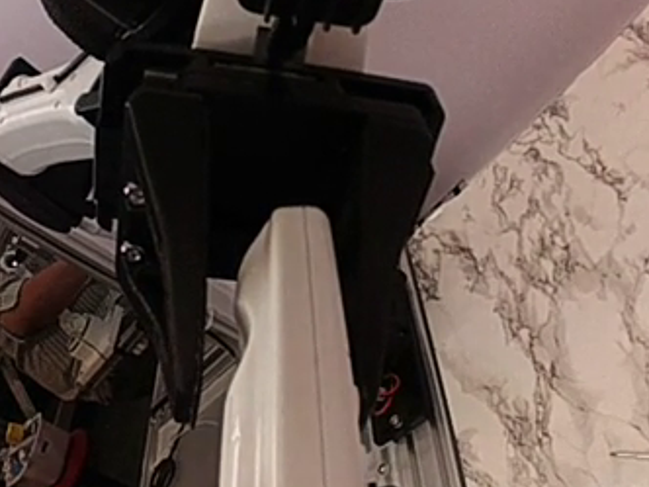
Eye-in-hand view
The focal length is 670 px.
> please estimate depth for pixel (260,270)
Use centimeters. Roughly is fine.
14 cm.
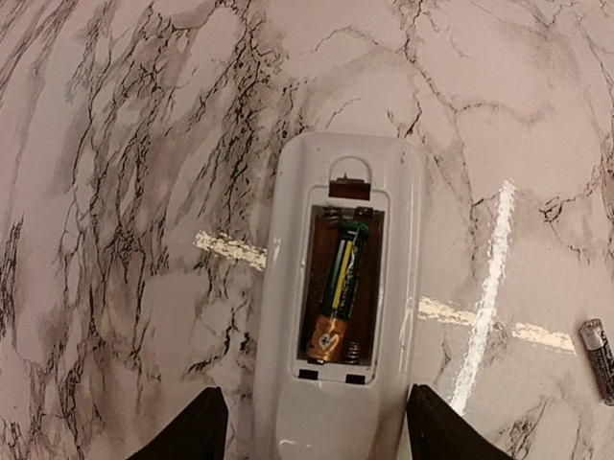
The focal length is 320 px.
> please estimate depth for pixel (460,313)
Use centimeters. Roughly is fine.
11 cm.
